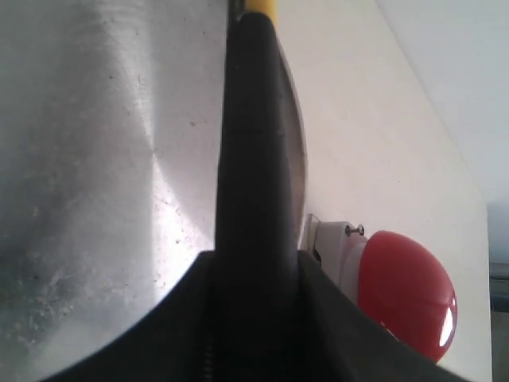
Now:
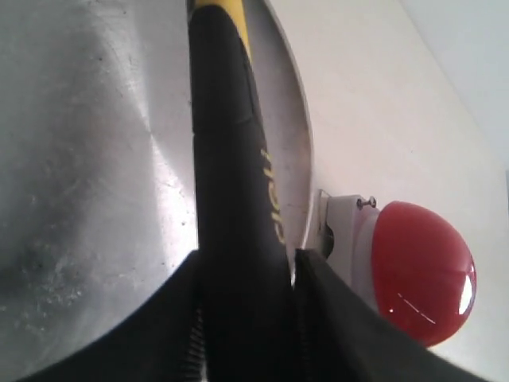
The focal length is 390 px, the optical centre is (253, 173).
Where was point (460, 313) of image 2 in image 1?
[441, 345]
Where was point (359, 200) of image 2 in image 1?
[347, 226]
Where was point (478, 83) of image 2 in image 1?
[465, 119]
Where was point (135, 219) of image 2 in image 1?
[132, 235]
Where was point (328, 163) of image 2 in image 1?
[320, 188]
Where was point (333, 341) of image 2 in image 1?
on the gripper
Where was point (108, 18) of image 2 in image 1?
[121, 38]
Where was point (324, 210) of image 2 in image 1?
[313, 235]
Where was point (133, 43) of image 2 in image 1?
[143, 63]
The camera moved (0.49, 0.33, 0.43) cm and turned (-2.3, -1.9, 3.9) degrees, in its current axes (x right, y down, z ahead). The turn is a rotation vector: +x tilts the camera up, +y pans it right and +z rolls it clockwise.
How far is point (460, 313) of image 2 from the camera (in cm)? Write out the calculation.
In image 1: (441, 345)
Lens distortion: small
Corrected for the turn = (441, 345) rotated by (2.3, 1.9, -3.9) degrees = (465, 316)
Shift in x = 465 - 460 = 5 px, too small to triangulate
Depth by eye ≈ 22.9 cm
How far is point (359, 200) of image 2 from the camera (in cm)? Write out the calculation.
In image 1: (347, 226)
Lens distortion: small
Corrected for the turn = (347, 226) rotated by (2.3, 1.9, -3.9) degrees = (363, 204)
Shift in x = 363 - 359 = 4 px, too small to triangulate
Depth by eye ≈ 25.7 cm
